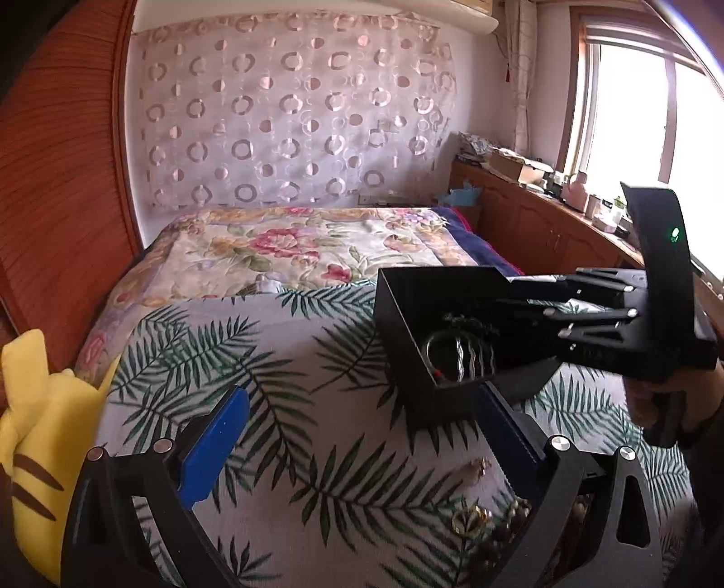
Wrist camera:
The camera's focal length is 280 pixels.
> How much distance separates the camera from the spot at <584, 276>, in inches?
7.1 inches
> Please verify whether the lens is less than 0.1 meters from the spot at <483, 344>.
nope
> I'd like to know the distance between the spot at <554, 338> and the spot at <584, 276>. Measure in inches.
3.5 inches
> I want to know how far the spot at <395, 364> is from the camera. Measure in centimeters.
21.2 centimeters
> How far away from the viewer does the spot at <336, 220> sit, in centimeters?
122.5 centimeters
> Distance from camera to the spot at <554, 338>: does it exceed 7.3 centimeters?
yep
